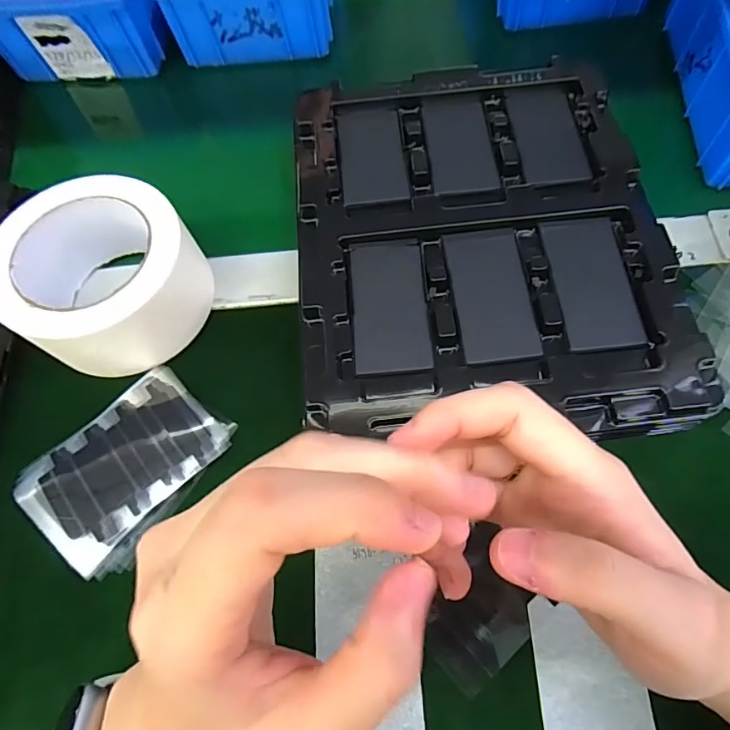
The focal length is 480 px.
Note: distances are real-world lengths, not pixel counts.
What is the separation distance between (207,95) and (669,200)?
0.42m

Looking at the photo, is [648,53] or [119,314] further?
[648,53]

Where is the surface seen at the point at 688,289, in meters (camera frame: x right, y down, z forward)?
(0.212, -0.049, 0.302)

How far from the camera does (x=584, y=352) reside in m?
0.26

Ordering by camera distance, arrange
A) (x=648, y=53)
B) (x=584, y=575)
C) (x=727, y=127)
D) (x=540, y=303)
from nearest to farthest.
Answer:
1. (x=584, y=575)
2. (x=540, y=303)
3. (x=727, y=127)
4. (x=648, y=53)

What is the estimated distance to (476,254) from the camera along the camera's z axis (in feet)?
0.97

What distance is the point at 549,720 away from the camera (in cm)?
21.1

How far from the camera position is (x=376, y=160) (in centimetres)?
37.2

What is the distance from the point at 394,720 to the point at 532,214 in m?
0.29

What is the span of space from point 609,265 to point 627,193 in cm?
5.6

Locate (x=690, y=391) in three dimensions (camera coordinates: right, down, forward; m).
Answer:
(0.172, 0.014, 0.240)

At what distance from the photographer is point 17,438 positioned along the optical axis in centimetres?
31.9

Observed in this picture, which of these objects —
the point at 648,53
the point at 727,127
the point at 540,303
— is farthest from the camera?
the point at 648,53

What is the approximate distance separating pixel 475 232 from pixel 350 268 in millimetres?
82

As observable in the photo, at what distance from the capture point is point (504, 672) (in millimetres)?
221

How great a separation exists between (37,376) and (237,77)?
0.32 m

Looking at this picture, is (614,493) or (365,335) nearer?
(614,493)

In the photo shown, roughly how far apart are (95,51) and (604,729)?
23.40 inches

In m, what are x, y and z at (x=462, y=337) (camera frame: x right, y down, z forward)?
(0.057, -0.015, 0.273)

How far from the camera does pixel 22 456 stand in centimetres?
31.7

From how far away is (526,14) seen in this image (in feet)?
1.39

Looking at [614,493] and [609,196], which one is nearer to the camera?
[614,493]

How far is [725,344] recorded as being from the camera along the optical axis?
0.923 ft
